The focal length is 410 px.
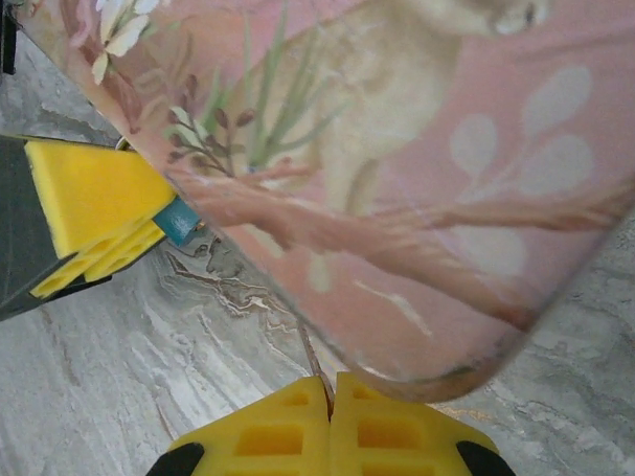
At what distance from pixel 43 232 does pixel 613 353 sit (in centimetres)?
15.8

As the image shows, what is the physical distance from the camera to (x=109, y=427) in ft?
0.76

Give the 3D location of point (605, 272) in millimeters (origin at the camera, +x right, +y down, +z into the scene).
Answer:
(84, 10, 116)

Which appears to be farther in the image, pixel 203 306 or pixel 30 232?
pixel 203 306

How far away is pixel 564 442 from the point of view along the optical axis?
115mm

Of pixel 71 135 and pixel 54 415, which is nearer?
pixel 54 415

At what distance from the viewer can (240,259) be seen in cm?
19.4

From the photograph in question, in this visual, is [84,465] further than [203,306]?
Yes

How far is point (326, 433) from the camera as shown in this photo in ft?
0.21

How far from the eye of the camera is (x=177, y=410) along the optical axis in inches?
8.02

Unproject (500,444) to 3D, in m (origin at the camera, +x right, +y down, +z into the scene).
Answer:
(0.057, 0.064, 0.124)

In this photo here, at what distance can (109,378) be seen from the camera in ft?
0.78

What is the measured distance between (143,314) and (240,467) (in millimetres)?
190

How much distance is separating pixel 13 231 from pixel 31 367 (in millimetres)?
239

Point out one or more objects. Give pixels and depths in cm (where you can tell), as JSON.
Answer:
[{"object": "pouch", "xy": [406, 180]}, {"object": "key", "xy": [315, 363], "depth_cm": 16.4}]

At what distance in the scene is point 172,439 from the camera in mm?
203

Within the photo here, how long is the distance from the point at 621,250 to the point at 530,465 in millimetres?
69

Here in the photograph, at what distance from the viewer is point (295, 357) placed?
6.68 inches
